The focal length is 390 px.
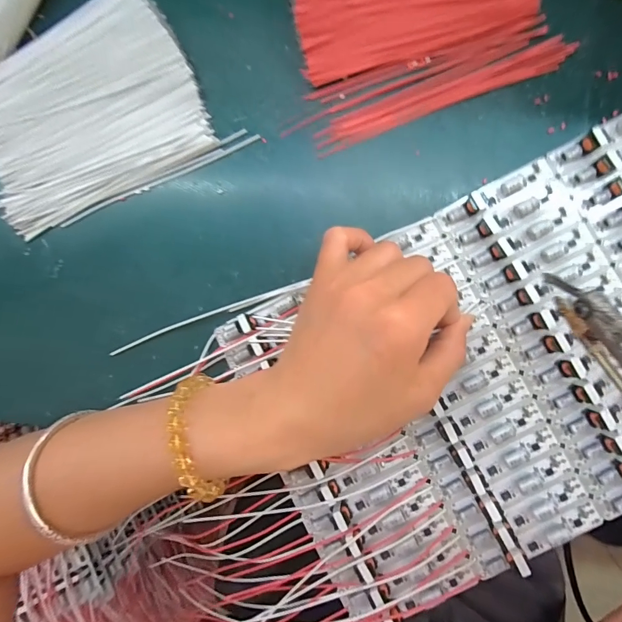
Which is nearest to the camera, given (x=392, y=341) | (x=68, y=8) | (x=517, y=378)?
(x=392, y=341)

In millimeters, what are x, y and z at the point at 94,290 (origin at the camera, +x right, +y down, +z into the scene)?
(-143, -14, 268)

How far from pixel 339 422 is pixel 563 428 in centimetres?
13.9

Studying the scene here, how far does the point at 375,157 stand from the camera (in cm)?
23.4

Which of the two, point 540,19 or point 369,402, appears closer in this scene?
point 369,402

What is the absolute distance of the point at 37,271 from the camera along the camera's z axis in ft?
0.896

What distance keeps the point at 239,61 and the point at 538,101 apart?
7.60 inches

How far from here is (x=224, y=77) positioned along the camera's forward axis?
25.3 cm

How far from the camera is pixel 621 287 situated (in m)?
0.209

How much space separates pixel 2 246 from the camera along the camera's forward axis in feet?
0.899

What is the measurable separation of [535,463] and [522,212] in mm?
142

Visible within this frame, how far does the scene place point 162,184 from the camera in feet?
0.844

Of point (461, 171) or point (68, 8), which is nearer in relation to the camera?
point (461, 171)

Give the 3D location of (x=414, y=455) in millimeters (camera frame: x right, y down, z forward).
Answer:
(61, 83, 224)

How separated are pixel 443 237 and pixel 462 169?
0.144 ft

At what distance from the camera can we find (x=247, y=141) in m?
0.250

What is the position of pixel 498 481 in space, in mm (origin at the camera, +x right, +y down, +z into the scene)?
(107, 96, 216)

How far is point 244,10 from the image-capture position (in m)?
0.260

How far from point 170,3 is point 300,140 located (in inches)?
5.47

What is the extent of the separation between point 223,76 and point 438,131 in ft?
0.480

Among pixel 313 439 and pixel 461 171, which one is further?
pixel 461 171

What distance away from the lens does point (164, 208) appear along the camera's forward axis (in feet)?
0.838

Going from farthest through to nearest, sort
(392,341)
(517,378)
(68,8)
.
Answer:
(68,8) > (517,378) > (392,341)
